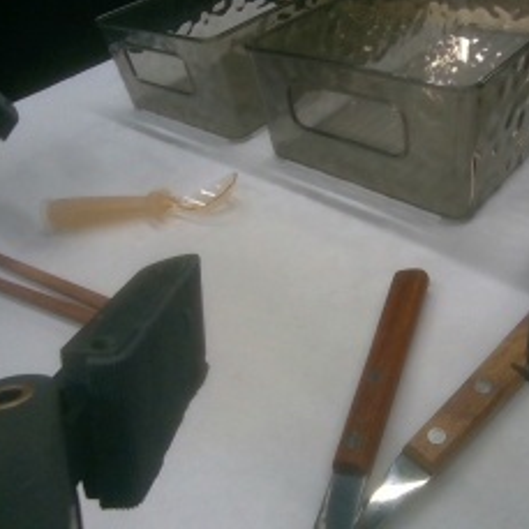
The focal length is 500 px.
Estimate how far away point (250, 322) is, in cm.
23.8
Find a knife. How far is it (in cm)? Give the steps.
Pixel: (356, 451)
Opposite edges: (355, 395), (391, 406)
Apparent span = √((391 − 355)² + (406 − 395)²) = 38 px
Physical span ≈ 1.3 cm
Distance = focal length × physical span ÷ apparent span = 500 × 1.3 ÷ 38 = 17.1 cm
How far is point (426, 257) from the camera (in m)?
0.253
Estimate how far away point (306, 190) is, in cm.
31.2
